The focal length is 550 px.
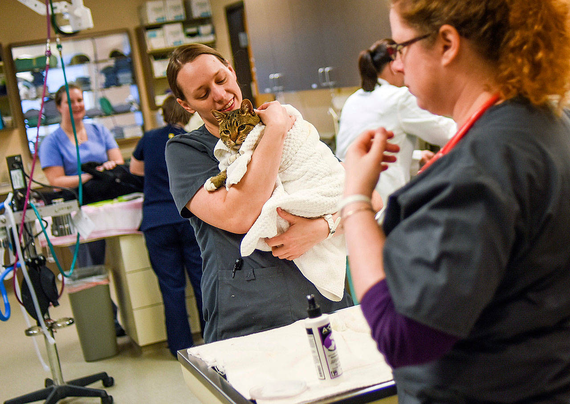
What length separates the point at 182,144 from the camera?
150cm

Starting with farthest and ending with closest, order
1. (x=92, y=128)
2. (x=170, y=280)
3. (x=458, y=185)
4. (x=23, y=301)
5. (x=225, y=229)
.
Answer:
(x=92, y=128), (x=170, y=280), (x=23, y=301), (x=225, y=229), (x=458, y=185)

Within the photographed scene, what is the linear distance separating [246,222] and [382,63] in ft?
6.36

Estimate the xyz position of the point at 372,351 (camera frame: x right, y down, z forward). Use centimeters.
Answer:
(20, 34, 126)

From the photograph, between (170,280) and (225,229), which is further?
(170,280)

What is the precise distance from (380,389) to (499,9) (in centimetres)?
72

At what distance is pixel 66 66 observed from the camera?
649 cm

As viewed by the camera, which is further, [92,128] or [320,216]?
[92,128]

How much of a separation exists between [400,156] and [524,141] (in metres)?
2.53

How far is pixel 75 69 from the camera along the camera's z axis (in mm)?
6582

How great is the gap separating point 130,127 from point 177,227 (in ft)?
11.9

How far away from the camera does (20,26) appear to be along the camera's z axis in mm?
6355

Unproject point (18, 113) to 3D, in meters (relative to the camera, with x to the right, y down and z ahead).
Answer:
(-3.08, -1.02, 6.37)

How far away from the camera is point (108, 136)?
4.61 metres

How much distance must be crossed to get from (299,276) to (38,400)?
243 centimetres

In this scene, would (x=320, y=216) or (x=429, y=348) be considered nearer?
(x=429, y=348)

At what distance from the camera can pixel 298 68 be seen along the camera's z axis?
4871 mm

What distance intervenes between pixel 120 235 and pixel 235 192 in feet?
8.60

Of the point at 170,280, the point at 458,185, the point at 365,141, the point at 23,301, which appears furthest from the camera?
the point at 170,280

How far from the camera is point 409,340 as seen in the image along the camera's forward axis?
67 centimetres

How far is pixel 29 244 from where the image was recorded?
2.88 metres

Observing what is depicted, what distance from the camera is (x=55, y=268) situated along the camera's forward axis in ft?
16.6

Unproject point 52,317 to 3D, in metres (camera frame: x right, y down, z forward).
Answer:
(-2.08, 1.03, 4.93)
